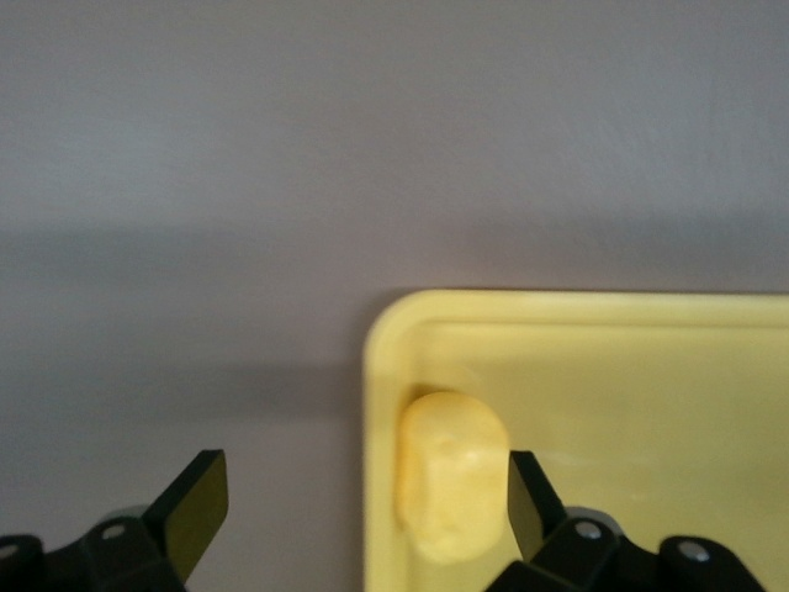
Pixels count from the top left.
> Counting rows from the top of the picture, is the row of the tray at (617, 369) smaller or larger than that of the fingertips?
smaller
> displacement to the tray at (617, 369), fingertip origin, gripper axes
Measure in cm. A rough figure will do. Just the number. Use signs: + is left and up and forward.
(-13, 2, 10)
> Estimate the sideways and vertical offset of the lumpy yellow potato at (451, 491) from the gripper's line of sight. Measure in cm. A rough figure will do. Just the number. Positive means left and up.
(-4, -4)
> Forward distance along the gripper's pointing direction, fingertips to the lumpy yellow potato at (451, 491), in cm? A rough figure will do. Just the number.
7
